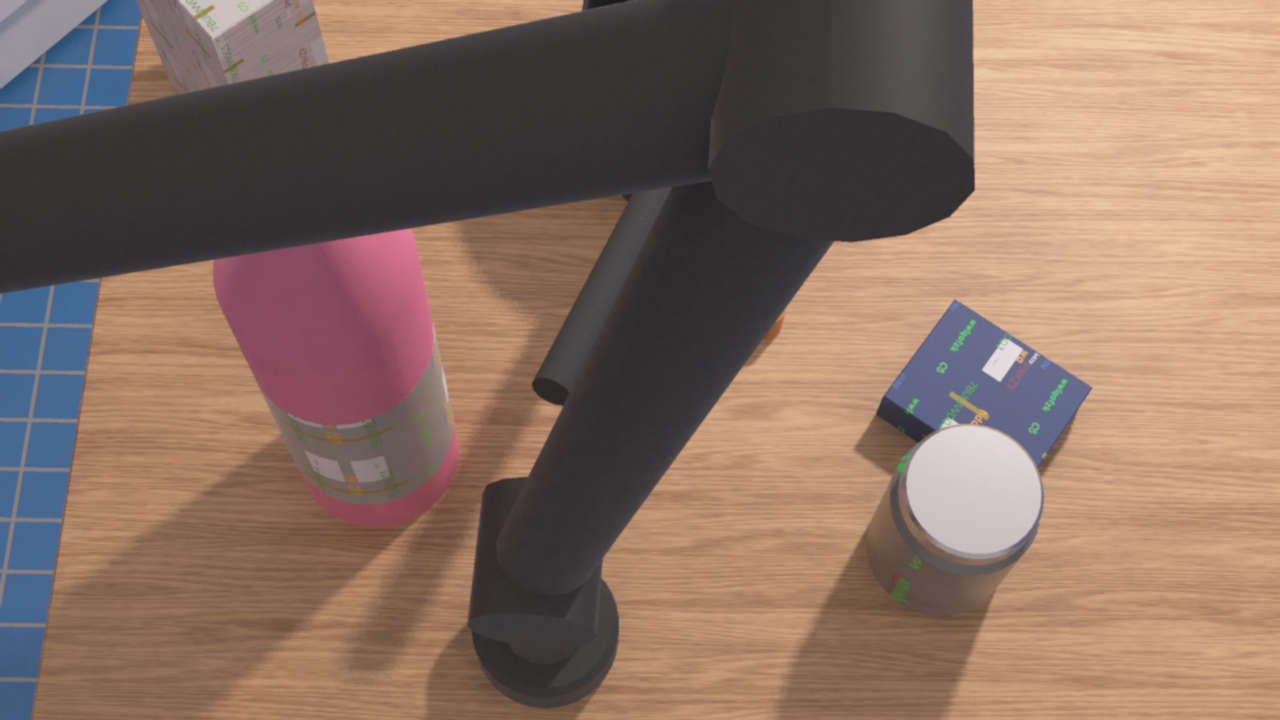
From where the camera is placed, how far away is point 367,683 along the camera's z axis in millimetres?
881

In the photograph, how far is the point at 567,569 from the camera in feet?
2.265

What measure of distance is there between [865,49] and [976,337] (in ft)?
2.013

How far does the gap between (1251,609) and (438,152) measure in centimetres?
66.6

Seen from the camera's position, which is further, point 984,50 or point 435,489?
point 984,50

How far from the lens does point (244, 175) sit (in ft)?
1.356

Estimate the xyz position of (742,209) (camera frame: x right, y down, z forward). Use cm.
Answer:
(2.3, -3.4, 38.0)

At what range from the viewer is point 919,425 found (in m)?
0.923

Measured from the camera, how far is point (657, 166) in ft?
1.257

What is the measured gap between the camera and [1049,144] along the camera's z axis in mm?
1023

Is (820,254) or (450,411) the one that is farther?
(450,411)

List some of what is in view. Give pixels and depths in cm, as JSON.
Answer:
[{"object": "bottle", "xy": [348, 370], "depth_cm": 72.1}, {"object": "box", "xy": [982, 385], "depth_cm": 92.7}]

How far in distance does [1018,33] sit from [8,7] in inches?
47.89

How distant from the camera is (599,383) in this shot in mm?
536

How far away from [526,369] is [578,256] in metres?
0.078

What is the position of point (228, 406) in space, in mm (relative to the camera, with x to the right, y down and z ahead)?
(-233, 26, 942)

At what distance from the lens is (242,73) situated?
2.902ft

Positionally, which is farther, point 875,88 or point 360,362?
point 360,362
